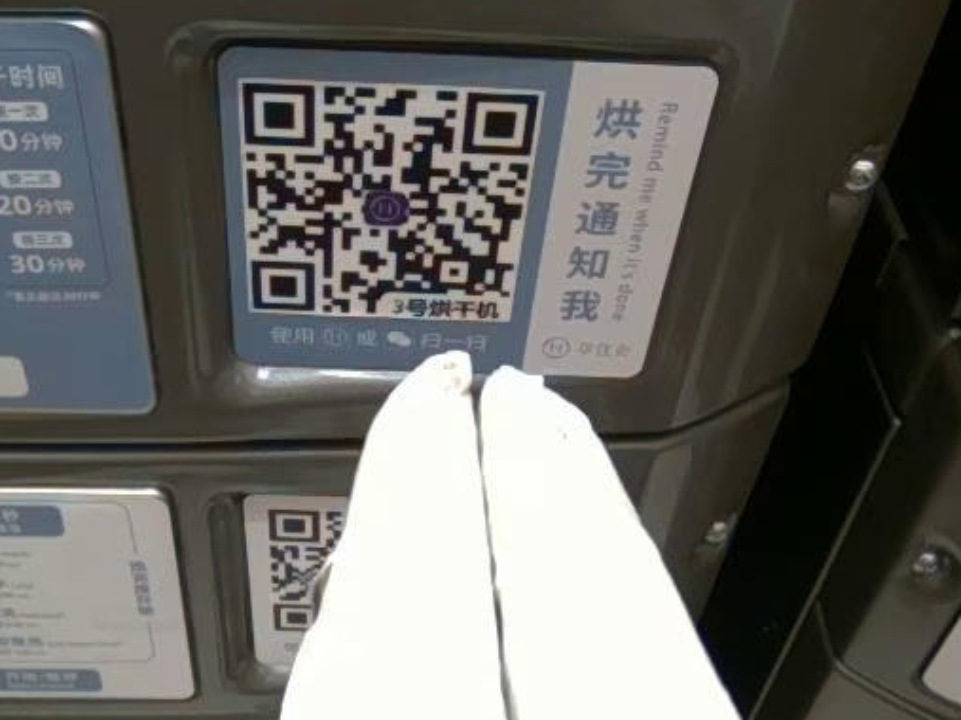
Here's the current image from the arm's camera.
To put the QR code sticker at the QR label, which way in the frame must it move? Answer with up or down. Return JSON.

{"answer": "down"}

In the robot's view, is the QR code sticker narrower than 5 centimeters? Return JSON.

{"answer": false}

